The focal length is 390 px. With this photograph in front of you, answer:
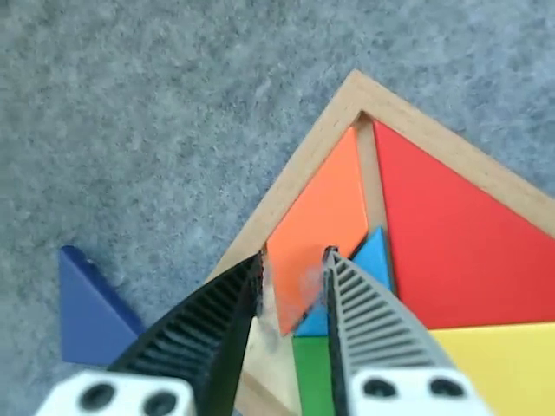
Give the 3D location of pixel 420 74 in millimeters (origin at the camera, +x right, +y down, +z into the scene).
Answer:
(47, -45, 130)

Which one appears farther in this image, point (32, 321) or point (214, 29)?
point (32, 321)

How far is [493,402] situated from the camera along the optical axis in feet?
0.390

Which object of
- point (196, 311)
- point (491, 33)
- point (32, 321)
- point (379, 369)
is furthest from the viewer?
point (32, 321)

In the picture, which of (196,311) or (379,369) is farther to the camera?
(196,311)

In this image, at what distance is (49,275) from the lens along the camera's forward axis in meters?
0.171

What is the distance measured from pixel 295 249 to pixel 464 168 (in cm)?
5.9

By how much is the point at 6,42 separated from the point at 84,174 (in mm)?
71

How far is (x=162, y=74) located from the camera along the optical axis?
153 millimetres

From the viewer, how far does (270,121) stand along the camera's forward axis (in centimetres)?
14.3

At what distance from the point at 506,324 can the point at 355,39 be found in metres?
0.103

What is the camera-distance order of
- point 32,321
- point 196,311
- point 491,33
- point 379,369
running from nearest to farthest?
1. point 379,369
2. point 196,311
3. point 491,33
4. point 32,321

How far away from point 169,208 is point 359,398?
10.7cm

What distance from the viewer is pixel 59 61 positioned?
6.48 inches

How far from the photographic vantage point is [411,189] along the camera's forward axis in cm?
12.3

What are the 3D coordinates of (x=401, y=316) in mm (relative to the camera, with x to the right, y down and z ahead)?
(30, 26, 94)

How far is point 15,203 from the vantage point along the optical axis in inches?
6.85

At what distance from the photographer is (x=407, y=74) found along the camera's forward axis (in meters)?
0.131

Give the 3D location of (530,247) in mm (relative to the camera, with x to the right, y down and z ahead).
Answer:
(75, 11, 116)

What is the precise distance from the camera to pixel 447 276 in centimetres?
12.1

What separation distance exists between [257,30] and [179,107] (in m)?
0.041

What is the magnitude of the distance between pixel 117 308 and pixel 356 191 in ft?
0.340

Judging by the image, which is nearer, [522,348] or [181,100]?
[522,348]
